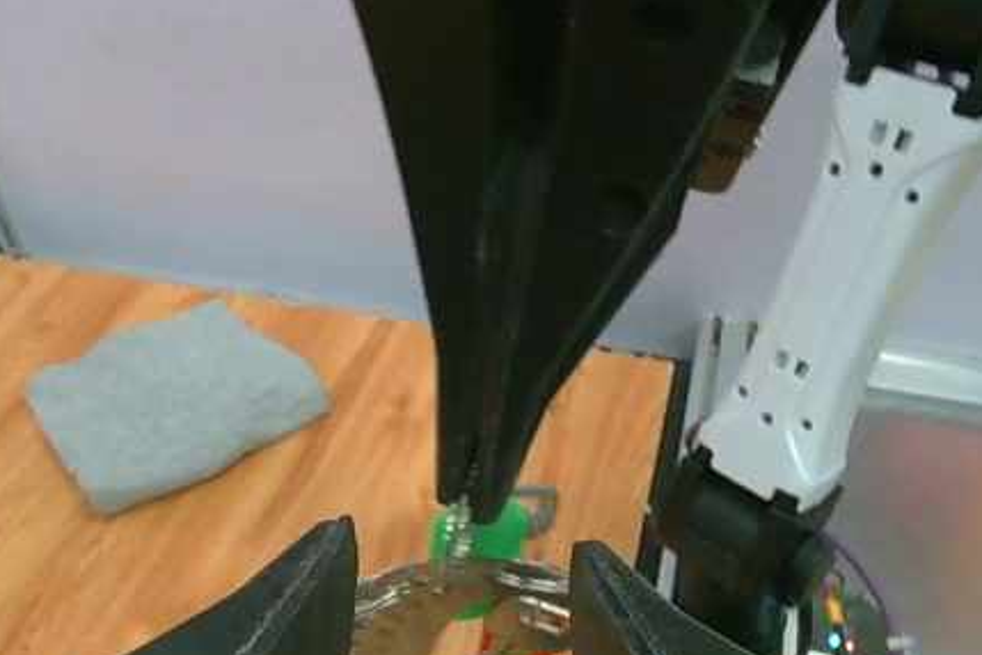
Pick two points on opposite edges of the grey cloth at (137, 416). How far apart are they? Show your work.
Physical span ≈ 18.9 cm
Endpoints: (58, 455), (281, 347)
Span in the image = √((281 - 58)² + (455 - 347)²) = 248 px
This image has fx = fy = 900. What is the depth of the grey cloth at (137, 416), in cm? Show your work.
Depth = focal length · physical span / span in the image = 900 · 18.9 / 248 = 68.6 cm
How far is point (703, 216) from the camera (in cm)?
72.3
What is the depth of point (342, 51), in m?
0.70
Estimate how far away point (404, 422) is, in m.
0.70
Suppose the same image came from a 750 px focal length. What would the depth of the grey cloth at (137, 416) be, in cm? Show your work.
Depth = focal length · physical span / span in the image = 750 · 18.9 / 248 = 57.2 cm
